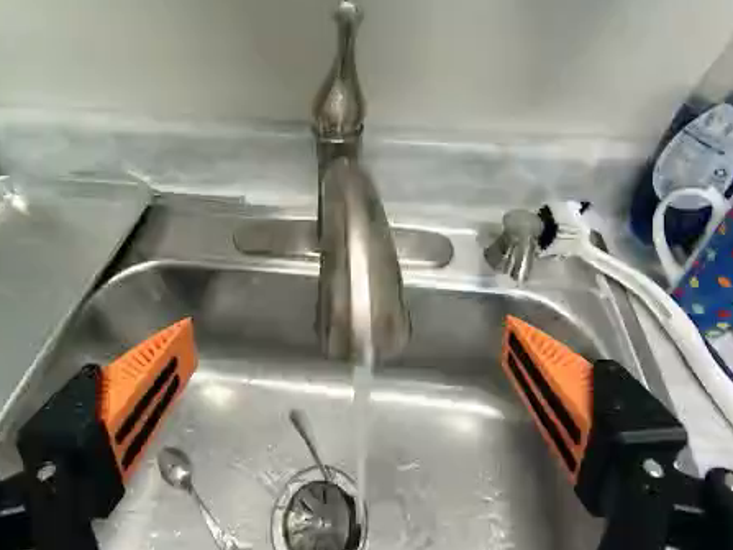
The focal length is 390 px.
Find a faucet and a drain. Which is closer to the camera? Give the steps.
Faucet: at (361, 312), depth ≈ 19.8 cm
Drain: at (318, 529), depth ≈ 46.3 cm
Depths: 19.8 < 46.3
Answer: faucet
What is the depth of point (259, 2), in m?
0.378
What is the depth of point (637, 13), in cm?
34.8
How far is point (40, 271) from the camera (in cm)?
44.1
